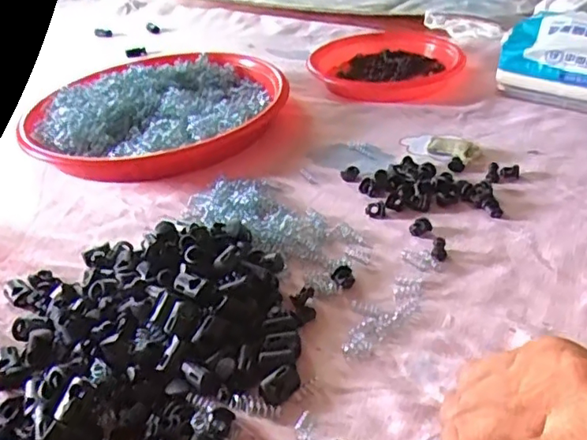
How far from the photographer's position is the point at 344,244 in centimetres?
38.5

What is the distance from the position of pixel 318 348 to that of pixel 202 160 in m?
0.22

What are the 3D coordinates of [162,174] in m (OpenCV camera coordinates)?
(-0.110, -0.038, 0.475)

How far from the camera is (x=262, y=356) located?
29.3 centimetres

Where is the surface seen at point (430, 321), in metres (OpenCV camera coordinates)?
(0.077, 0.057, 0.320)

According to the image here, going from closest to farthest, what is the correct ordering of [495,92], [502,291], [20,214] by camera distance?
1. [502,291]
2. [20,214]
3. [495,92]

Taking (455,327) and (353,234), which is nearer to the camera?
(455,327)

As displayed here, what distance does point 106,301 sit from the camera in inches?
12.77

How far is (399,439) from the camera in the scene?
0.26 m

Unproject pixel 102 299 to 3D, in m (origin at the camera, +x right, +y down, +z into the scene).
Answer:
(-0.110, 0.046, 0.325)

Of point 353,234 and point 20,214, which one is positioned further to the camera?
point 20,214

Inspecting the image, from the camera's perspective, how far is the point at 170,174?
0.48 metres

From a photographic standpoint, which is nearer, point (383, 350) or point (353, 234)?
point (383, 350)

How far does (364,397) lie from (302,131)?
310mm

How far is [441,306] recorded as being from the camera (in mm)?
329

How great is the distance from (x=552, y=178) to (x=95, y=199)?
0.36 metres

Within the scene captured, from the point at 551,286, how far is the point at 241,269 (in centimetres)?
18.4

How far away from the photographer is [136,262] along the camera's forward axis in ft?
1.19

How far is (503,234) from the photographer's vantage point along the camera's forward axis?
380 millimetres

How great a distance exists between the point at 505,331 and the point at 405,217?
0.12 m

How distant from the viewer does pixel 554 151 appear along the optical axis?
468mm

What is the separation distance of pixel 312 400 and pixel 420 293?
3.88 inches

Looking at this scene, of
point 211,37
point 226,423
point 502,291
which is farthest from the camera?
point 211,37
